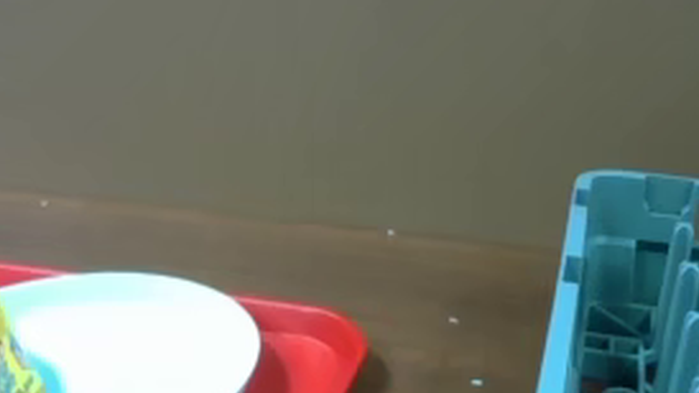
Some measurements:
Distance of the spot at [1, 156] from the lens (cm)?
Approximately 71.8 cm.
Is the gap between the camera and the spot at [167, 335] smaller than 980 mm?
Yes
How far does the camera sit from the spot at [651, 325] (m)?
Its depth is about 0.482 m.
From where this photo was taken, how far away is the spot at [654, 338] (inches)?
It's roughly 17.9 in from the lens.
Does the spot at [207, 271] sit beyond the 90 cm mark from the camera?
No
